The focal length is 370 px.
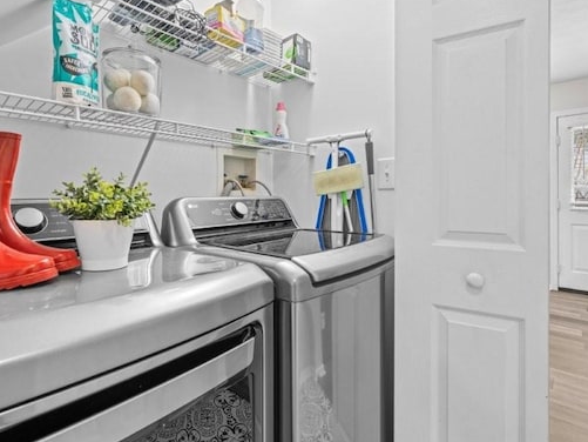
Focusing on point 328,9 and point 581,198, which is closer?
point 328,9

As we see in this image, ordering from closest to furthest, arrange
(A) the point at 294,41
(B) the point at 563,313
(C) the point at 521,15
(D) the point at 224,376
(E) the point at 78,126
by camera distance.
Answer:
(D) the point at 224,376 < (C) the point at 521,15 < (E) the point at 78,126 < (A) the point at 294,41 < (B) the point at 563,313

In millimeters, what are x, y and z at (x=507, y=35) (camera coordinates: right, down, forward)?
(535, -465, 933)

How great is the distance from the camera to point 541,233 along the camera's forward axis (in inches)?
36.1

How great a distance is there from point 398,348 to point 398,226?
1.20 ft

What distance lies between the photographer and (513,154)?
941mm

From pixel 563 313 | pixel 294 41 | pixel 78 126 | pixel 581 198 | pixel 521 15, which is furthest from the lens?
pixel 581 198

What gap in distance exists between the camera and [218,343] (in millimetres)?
660

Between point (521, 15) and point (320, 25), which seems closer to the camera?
point (521, 15)

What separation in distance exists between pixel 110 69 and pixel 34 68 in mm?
271

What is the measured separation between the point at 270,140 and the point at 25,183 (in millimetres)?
930

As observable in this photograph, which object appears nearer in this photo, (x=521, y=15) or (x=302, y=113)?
(x=521, y=15)

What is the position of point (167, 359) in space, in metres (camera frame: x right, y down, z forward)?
(-0.19, 0.21, 0.56)

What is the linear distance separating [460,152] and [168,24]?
1.01 metres

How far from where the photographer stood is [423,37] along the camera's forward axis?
103cm

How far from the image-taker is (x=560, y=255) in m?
4.56

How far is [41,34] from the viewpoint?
1.14 metres

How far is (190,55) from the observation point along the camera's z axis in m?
1.53

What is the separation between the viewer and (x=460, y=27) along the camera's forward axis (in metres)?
0.98

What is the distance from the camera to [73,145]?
1218mm

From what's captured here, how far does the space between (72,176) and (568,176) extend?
205 inches

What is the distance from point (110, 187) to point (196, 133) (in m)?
0.79

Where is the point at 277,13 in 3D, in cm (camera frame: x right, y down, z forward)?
(-9, -115, 202)
